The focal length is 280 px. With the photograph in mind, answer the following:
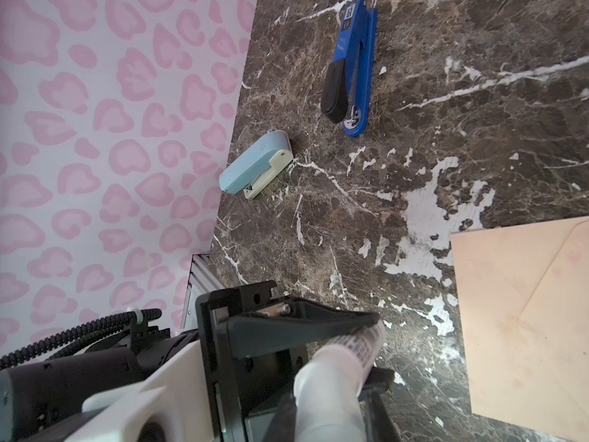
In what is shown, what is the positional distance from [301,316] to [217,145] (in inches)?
23.84

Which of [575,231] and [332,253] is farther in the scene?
[332,253]

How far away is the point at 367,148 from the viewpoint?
0.355 meters

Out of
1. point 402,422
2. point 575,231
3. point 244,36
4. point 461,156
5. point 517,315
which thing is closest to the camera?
point 575,231

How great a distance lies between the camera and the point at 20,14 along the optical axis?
486mm

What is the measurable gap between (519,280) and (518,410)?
10.5cm

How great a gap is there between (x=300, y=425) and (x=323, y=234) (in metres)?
0.331

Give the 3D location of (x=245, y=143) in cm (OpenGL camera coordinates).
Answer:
(-9.9, 15.0, -59.4)

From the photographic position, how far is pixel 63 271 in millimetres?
610

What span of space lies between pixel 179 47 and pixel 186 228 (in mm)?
373

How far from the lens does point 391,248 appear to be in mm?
318

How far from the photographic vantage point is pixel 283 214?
481 millimetres

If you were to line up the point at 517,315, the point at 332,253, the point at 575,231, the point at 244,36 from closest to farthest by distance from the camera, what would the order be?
the point at 575,231, the point at 517,315, the point at 332,253, the point at 244,36

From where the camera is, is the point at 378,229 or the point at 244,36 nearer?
the point at 378,229

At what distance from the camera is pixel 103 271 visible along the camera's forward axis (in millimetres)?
649

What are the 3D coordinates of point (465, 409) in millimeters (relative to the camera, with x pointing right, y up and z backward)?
(167, -172, -246)

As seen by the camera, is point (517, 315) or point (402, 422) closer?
point (517, 315)

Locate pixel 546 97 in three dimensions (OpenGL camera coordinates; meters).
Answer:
(0.216, 0.099, -0.214)

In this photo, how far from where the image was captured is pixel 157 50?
1.943 ft

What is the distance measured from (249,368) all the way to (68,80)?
0.604 meters

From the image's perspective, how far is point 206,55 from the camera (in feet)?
2.110

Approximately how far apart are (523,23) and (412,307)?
27.7 centimetres

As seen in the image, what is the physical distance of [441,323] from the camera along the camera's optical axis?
26.9 centimetres
